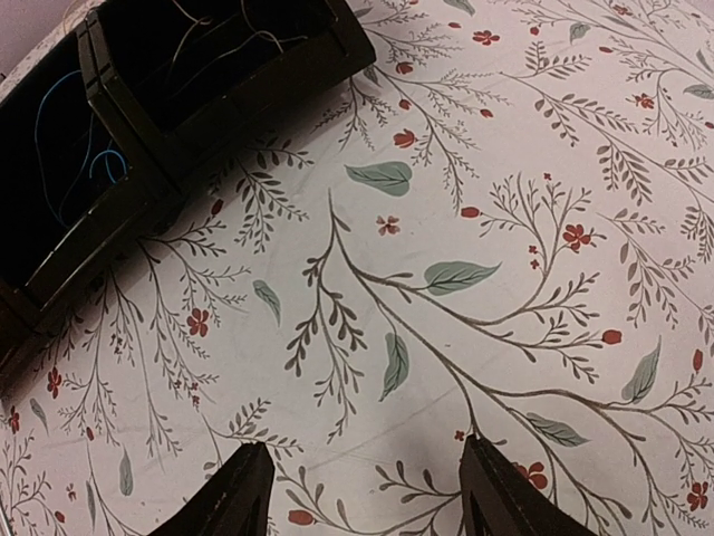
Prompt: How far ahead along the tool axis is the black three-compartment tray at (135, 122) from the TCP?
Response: Around 3.8 inches to go.

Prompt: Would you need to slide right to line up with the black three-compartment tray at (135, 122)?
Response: No

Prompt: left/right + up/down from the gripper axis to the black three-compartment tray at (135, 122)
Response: It's 4.0 inches left and 3.3 inches up.

